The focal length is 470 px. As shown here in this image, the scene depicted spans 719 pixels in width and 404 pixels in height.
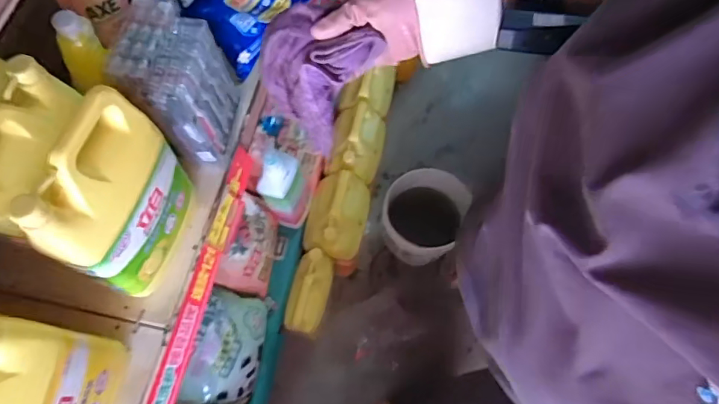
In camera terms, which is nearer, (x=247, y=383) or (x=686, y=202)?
(x=686, y=202)

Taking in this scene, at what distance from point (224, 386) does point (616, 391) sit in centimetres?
79.7

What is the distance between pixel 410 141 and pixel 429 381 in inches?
27.41

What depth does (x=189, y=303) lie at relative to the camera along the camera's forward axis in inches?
26.50

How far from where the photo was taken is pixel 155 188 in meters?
0.56

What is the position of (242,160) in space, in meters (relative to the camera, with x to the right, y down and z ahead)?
(-0.190, -0.067, 0.768)

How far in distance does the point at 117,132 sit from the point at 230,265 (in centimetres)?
45.4

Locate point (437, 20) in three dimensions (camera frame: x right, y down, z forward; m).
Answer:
(0.073, -0.170, 0.445)

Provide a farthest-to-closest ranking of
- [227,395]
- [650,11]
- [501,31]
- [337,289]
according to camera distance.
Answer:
[337,289] > [227,395] > [501,31] > [650,11]

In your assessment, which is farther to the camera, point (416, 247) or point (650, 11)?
point (416, 247)

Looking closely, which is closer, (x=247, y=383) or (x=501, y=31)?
(x=501, y=31)

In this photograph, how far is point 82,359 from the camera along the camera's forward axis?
496 mm

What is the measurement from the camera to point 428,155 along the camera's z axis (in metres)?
1.48

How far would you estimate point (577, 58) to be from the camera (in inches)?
9.36

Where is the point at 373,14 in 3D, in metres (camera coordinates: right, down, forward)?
(0.012, -0.171, 0.434)

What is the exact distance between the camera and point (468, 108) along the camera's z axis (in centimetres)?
140.8

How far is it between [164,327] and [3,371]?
0.778ft

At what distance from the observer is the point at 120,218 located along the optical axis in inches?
20.62

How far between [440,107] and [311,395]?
2.866 feet

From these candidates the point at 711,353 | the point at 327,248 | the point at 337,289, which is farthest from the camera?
the point at 337,289

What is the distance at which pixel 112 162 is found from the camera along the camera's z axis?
511 millimetres

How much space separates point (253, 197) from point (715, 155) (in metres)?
0.94

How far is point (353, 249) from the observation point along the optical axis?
3.548 feet
